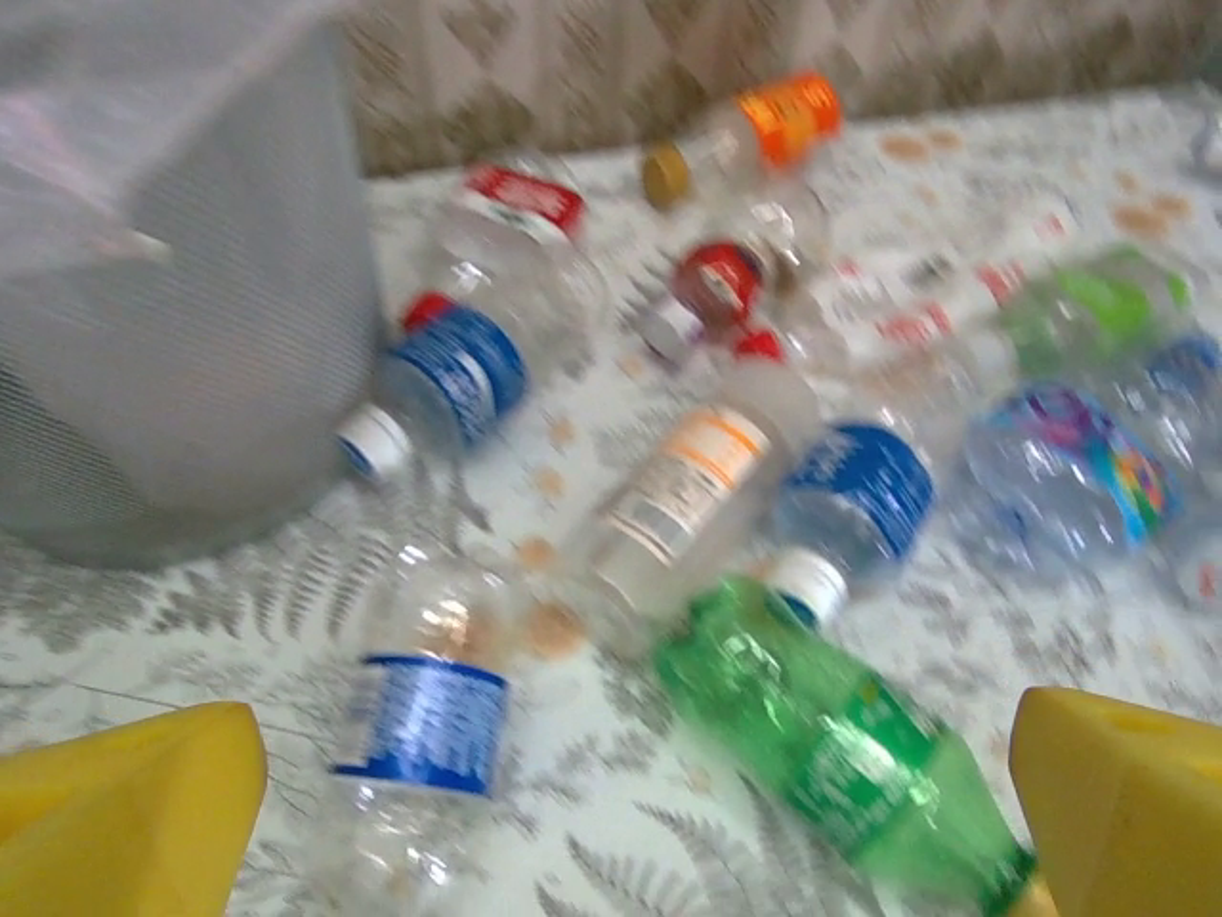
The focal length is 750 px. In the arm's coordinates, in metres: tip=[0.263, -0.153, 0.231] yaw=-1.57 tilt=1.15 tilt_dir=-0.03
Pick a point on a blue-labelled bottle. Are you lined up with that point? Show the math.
Blue-labelled bottle: pixel (424, 717)
Spot straight below the gripper: below the picture
Error right in the picture ≈ -0.061 m
Error up in the picture ≈ 0.061 m
Picture right, in the arm's axes = (cos(yaw), sin(yaw)) = (cos(-1.57), sin(-1.57)) = (0.001, -1.000)
Picture up, in the arm's axes = (-sin(yaw), cos(yaw)) = (1.000, 0.001)
Move = error right × picture right + error up × picture up = -0.061 × (0.001, -1.000) + 0.061 × (1.000, 0.001) = (0.061, 0.061) m
New position = tip + move = (0.263, -0.153) + (0.061, 0.061) = (0.324, -0.092) m
Distance to move = √(0.061² + 0.061²) = 0.086 m
Lined up (within 0.02 m)? 0.086 ≥ 0.02, so no
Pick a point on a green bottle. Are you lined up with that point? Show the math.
Green bottle: pixel (841, 755)
Spot straight below the gripper: below the picture
Error right in the picture ≈ 0.079 m
Error up in the picture ≈ 0.049 m
Picture right, in the arm's axes = (cos(yaw), sin(yaw)) = (cos(-1.57), sin(-1.57)) = (0.001, -1.000)
Picture up, in the arm's axes = (-sin(yaw), cos(yaw)) = (1.000, 0.001)
Move = error right × picture right + error up × picture up = 0.079 × (0.001, -1.000) + 0.049 × (1.000, 0.001) = (0.049, -0.079) m
New position = tip + move = (0.263, -0.153) + (0.049, -0.079) = (0.312, -0.232) m
Distance to move = √(0.049² + (-0.079)²) = 0.093 m
Lined up (within 0.02 m)? 0.093 ≥ 0.02, so no
